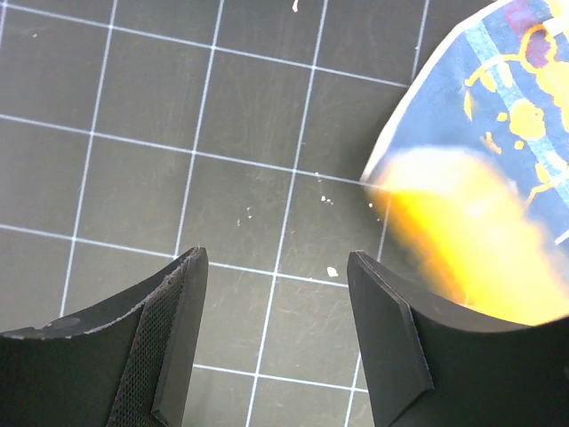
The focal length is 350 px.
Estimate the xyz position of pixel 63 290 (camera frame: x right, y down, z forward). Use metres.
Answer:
(-0.227, 0.077, 0.353)

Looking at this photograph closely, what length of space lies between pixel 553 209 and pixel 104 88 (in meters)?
0.488

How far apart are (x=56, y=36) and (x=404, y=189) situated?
0.385 meters

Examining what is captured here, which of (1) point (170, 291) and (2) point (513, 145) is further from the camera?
(2) point (513, 145)

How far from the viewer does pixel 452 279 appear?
14.61 inches

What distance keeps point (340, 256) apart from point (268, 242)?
7.7 centimetres

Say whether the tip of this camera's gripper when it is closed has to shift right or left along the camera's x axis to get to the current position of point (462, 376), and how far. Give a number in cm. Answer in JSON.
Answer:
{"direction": "right", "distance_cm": 3.4}

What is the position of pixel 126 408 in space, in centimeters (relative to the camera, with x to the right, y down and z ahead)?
(-3.4, 4.1, 7.4)

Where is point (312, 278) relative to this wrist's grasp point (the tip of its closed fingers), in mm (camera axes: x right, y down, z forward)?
(32, 48, 215)

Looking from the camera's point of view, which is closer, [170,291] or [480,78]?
[170,291]

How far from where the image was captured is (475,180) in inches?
14.50

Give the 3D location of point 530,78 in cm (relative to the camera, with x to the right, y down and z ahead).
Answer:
(26.1, -14.5, 36.7)

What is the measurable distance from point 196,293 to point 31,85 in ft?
1.136

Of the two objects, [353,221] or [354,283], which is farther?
[353,221]

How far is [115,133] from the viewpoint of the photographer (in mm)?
351

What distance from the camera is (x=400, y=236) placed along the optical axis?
14.45 inches

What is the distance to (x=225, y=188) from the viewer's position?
357mm

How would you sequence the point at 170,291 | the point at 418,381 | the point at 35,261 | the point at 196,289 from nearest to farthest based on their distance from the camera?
the point at 418,381
the point at 170,291
the point at 196,289
the point at 35,261

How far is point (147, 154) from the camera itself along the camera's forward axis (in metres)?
0.353

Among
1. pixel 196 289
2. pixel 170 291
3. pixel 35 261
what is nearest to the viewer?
pixel 170 291

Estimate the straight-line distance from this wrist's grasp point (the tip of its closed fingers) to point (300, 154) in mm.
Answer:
226

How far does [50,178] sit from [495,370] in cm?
40.5

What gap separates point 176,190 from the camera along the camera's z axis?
1.166 ft

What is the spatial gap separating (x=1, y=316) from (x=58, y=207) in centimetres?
12.5

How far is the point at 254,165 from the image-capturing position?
358mm

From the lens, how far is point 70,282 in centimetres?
35.3

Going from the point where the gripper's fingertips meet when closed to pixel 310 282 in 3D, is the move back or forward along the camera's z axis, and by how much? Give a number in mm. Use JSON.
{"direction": "forward", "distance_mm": 215}
